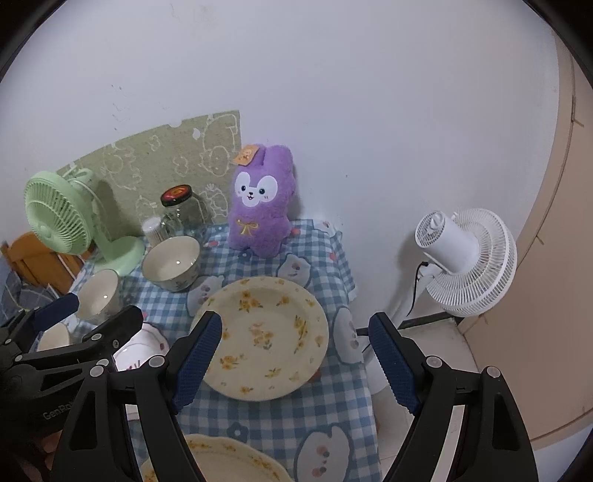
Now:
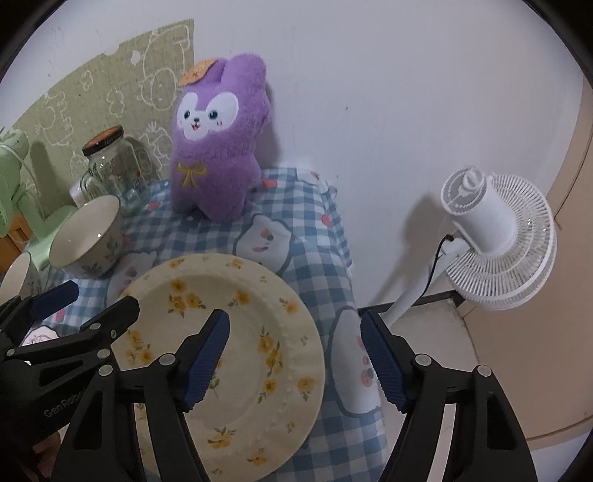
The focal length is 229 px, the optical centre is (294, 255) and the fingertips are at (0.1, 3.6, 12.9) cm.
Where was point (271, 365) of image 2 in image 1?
[301, 333]
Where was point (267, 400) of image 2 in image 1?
[299, 351]
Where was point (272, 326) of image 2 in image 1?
[301, 313]
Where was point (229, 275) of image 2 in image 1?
[277, 288]
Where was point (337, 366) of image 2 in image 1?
[337, 337]
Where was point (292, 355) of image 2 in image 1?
[312, 327]
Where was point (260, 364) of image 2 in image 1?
[295, 334]
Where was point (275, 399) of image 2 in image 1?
[303, 351]
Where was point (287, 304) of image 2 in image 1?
[309, 302]
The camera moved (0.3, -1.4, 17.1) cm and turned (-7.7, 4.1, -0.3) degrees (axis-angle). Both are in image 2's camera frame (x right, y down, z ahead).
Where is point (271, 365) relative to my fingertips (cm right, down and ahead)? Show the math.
In image 1: (301, 333)
Lens distortion: small
Corrected for the turn = (301, 333) rotated by (7.7, -4.1, 0.3) degrees = (284, 300)
Disparity in y = 300 - 365 = -65 px
Pixels from centre = 300 - 255 = 45 px
Depth = (focal length · move down - pixels from centre · move ahead) / disparity = (229 · (-1.4) - 45 · 17.1) / (-65) = (-320.6 - 769.5) / (-65) = -1090.1 / (-65) = 16.8 cm
Right of the camera ≈ -1.9 cm
Down from the camera ≈ 8.8 cm
Offset = (right, down, depth) - fingertips = (-1.9, 8.8, 16.8) - (0.1, 3.6, 12.9) = (-2.0, 5.2, 3.9) cm
Would the fingertips close on that exact spot? no
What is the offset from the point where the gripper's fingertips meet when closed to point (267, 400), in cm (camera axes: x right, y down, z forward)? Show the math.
In image 1: (299, 351)
Lens distortion: too large to triangulate
Depth by eye ≈ 14.2 cm
Right of the camera ≈ -2.0 cm
Down from the camera ≈ 10.6 cm
Offset = (right, down, depth) - fingertips = (-2.0, 10.6, 14.2) - (0.1, 3.6, 12.9) = (-2.1, 7.0, 1.3) cm
Would the fingertips close on that exact spot? no
